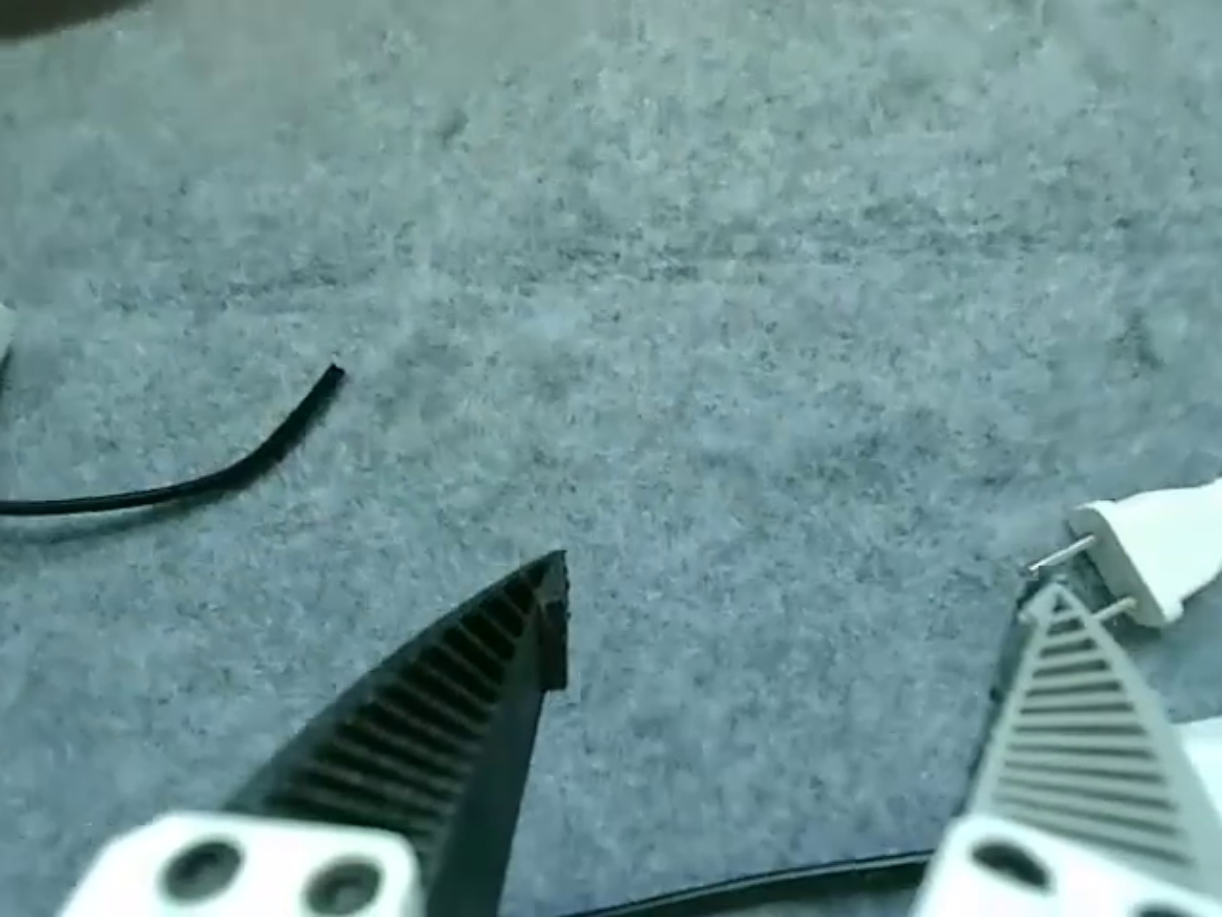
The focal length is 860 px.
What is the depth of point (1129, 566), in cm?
15.6
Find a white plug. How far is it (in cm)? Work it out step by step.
Pixel: (1156, 545)
Endpoints: (1120, 502), (1142, 624)
Span in pixels = sqrt((1142 - 1120)^2 + (624 - 502)^2) = 124 px
Real span ≈ 2.3 cm
Depth = focal length * real span / span in pixels = 860 * 2.3 / 124 = 16.0 cm
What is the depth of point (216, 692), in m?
0.192
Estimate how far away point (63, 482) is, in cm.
20.8
